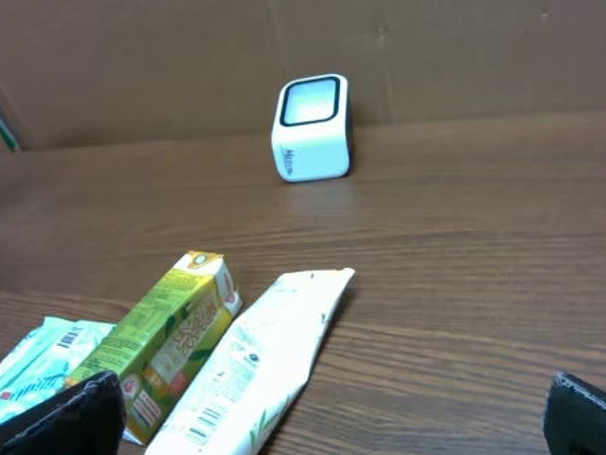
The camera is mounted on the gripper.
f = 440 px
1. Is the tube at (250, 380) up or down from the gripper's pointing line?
Go down.
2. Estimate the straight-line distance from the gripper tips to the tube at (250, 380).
That's about 19.2 cm.
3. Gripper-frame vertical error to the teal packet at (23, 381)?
Move the gripper 15.8 cm down.
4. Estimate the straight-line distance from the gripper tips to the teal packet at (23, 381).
That's about 32.6 cm.
